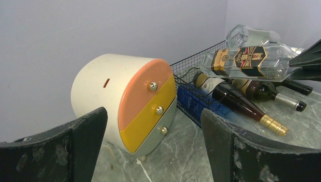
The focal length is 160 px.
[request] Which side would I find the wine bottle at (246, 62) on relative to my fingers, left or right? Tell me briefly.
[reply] Right!
